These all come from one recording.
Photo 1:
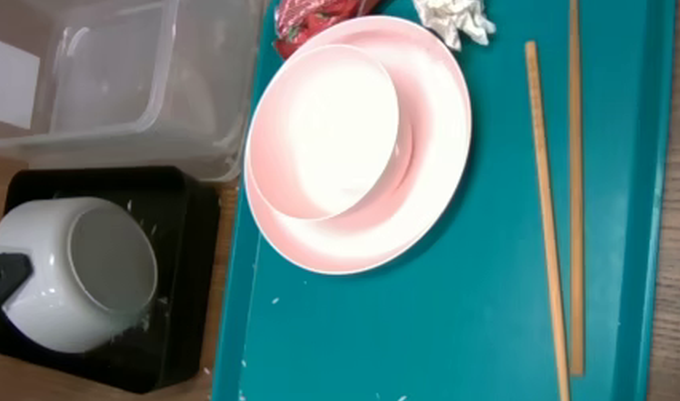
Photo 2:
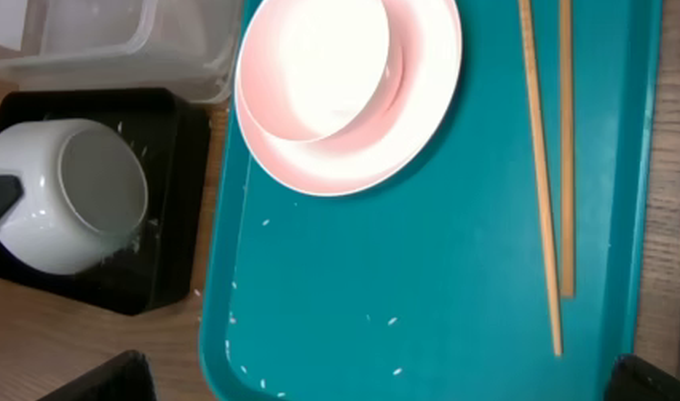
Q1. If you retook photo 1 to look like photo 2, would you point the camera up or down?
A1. down

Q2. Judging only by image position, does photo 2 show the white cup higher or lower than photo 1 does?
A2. higher

